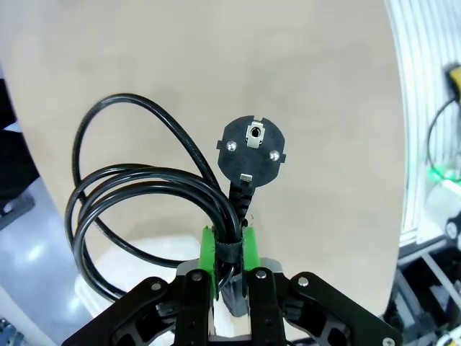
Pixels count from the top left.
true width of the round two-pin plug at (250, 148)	3.2 cm
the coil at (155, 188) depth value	13.7 cm
